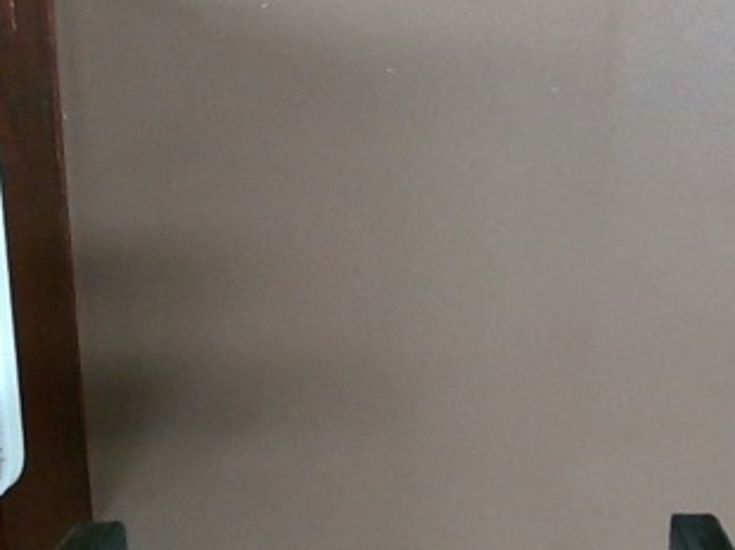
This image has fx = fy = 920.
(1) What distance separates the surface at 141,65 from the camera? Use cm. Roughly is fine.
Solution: 54 cm.
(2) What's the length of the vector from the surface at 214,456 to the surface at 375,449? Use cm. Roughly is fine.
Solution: 10 cm.
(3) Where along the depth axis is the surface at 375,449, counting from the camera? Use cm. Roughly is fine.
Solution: 59 cm.
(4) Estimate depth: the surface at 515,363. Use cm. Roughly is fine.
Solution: 57 cm.
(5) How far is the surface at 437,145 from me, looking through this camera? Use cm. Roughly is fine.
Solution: 54 cm.
